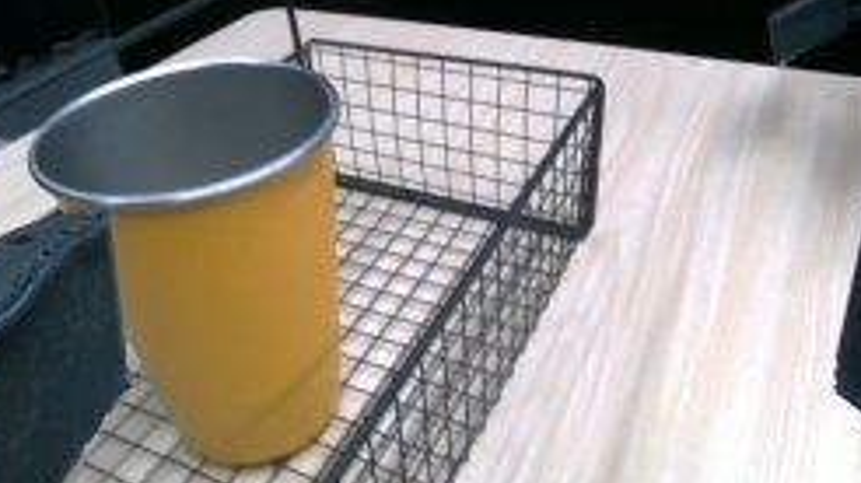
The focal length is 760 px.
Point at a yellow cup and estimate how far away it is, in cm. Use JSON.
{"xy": [215, 267], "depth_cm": 19.2}
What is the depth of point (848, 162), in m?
0.38
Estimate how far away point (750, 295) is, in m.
0.30
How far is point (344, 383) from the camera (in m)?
0.28
